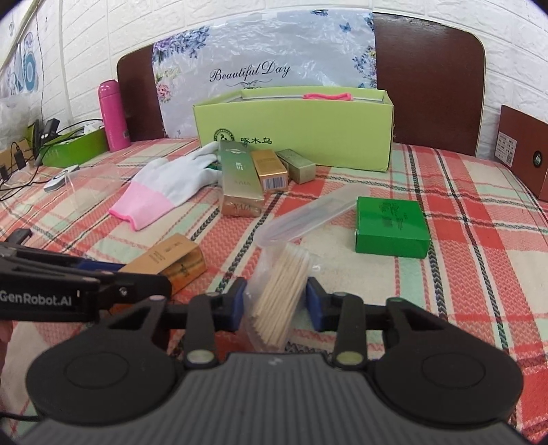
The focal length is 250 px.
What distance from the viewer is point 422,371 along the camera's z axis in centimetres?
4.5

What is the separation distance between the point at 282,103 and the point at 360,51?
0.674 feet

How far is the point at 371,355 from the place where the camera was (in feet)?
0.39

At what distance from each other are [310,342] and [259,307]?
3.6 centimetres

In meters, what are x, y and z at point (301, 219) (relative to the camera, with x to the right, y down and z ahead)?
(0.025, -0.002, 0.230)

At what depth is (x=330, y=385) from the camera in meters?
0.05

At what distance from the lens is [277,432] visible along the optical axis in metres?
0.03

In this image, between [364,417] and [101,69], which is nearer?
[364,417]

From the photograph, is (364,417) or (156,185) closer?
(364,417)

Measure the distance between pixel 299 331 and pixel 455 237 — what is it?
0.17 meters

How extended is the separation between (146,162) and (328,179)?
0.32 metres

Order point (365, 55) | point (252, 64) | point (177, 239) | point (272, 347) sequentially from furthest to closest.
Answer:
point (252, 64), point (365, 55), point (177, 239), point (272, 347)

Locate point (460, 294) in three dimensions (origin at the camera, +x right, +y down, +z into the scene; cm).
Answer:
(13.4, 5.3, 14.2)

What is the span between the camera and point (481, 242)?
0.18m

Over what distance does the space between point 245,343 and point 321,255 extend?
0.313ft

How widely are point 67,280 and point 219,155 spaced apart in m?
0.24

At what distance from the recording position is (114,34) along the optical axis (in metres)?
0.47

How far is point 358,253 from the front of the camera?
191 mm

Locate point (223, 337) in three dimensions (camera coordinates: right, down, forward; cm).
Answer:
(-2.7, 6.2, 12.5)

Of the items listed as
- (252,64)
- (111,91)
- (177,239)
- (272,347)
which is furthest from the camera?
(111,91)

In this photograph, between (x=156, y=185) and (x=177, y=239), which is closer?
(x=177, y=239)

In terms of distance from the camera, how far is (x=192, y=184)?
0.28m

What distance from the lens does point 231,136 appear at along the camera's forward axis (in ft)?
1.14
